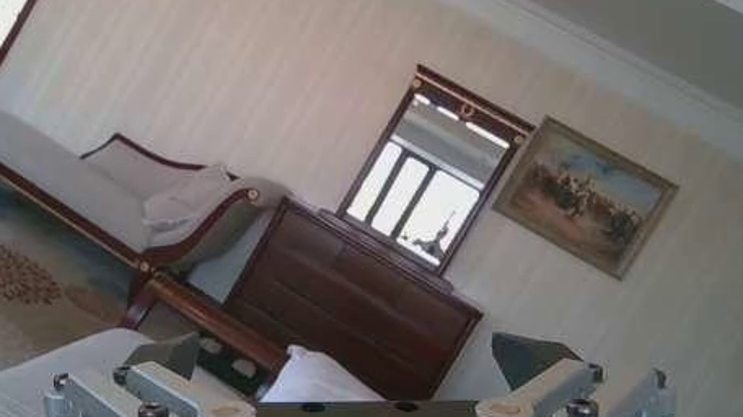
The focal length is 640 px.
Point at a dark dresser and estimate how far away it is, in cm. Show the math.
Position in the image: (321, 287)
Endpoints: (256, 250), (452, 361)
Apparent size = sqrt((452 - 256)^2 + (361 - 250)^2) = 225 px
Real size: about 112.8 cm
Distance = focal length * real size / apparent size = 640 * 112.8 / 225 = 320.9 cm
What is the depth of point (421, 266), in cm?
364.1
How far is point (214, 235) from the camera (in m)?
3.21
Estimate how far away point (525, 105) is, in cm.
363.2
